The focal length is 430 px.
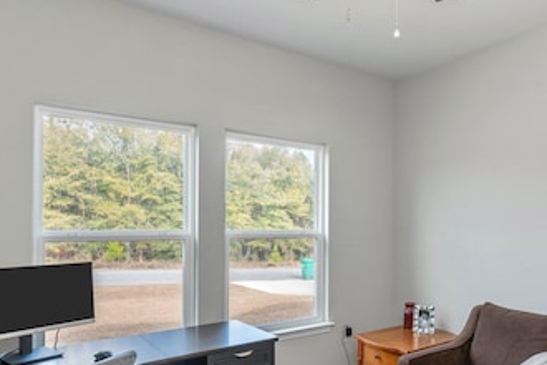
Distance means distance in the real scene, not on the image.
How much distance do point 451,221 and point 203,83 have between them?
88.2 inches

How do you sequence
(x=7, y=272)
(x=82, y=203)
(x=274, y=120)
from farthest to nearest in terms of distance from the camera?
(x=274, y=120) → (x=82, y=203) → (x=7, y=272)

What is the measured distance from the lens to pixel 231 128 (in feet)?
11.1

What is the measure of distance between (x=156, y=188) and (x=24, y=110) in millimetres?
823

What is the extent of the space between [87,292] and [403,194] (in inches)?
106

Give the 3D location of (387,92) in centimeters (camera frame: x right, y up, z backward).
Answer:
(113, 86, -414)

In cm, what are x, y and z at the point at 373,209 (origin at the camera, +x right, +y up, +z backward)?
(97, -27, -397)

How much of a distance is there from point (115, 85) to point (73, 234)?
3.18ft

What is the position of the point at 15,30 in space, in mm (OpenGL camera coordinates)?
(-1381, 822, -2873)

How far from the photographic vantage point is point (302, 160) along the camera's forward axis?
148 inches

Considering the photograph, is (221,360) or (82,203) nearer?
(221,360)

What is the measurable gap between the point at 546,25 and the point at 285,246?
256cm

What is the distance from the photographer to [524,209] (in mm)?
2887

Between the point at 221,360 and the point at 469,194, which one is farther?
the point at 469,194

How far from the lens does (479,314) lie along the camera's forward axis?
2.84 m

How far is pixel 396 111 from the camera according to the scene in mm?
4147

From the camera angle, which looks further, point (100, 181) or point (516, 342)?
point (100, 181)

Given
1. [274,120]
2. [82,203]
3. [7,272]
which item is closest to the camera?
[7,272]

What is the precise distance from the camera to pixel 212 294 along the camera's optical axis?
10.5ft

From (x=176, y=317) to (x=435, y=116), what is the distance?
2669 mm

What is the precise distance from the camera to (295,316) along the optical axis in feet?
11.7

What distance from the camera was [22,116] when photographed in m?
2.84

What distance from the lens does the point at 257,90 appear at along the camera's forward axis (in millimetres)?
3522
